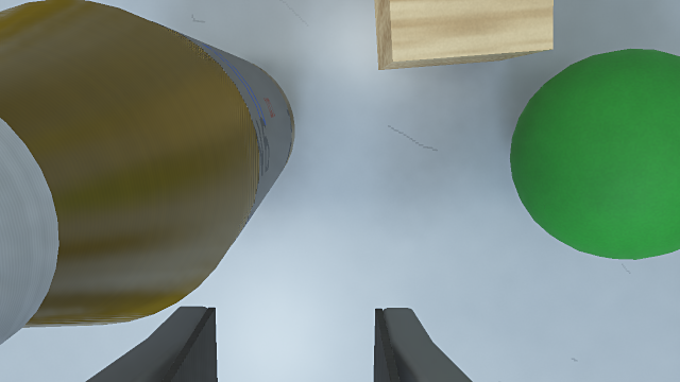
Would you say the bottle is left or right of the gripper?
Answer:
left
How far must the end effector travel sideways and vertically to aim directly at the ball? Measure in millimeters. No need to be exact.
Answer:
84 mm to the right and 54 mm up
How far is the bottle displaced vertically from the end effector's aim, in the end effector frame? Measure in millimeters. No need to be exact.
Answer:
60 mm up
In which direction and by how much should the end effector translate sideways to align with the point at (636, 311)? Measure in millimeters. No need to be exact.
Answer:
138 mm to the right
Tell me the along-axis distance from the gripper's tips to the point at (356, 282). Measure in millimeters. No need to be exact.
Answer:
approximately 61 mm
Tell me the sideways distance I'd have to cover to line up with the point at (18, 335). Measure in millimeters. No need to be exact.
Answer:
120 mm to the left
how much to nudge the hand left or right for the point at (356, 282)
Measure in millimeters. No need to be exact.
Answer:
20 mm to the right
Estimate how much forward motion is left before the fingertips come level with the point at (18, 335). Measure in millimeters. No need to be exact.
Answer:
approximately 61 mm
